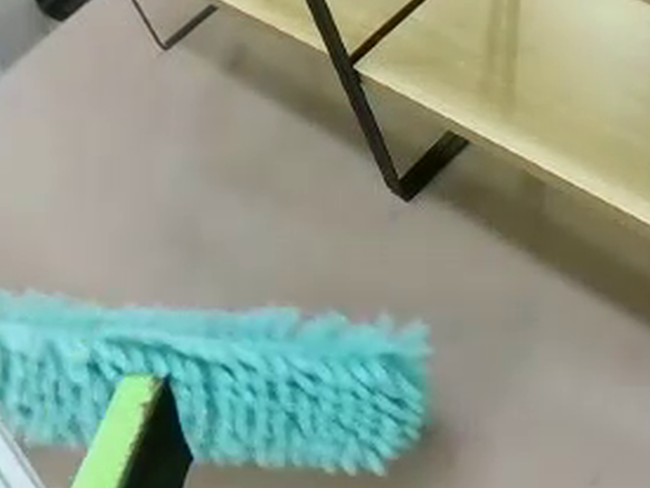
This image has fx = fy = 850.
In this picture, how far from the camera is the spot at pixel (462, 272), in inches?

Approximately 26.5 inches.

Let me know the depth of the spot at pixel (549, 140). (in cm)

The camera is 51.4 centimeters from the spot at pixel (549, 140).

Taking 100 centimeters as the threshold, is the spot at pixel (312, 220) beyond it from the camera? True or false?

False.

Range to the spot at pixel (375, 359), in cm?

Around 50.9 centimeters.

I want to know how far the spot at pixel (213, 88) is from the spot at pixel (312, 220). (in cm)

roughly 23.8 centimeters

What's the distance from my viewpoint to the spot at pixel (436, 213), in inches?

28.1 inches or so.

